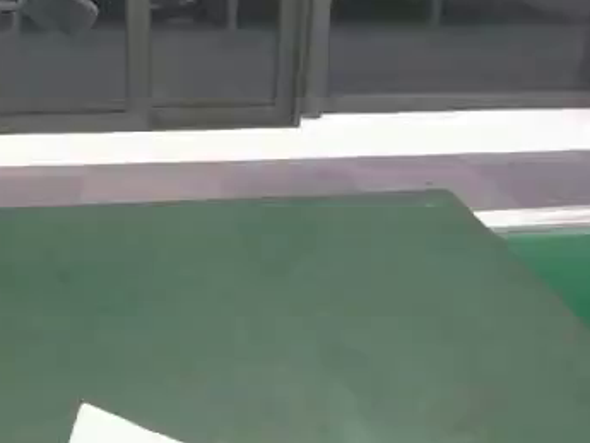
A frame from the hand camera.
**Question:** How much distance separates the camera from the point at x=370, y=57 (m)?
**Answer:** About 3.41 m

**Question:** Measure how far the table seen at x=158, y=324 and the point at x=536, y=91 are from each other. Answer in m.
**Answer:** About 3.38 m

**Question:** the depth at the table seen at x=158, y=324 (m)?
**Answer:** About 0.60 m

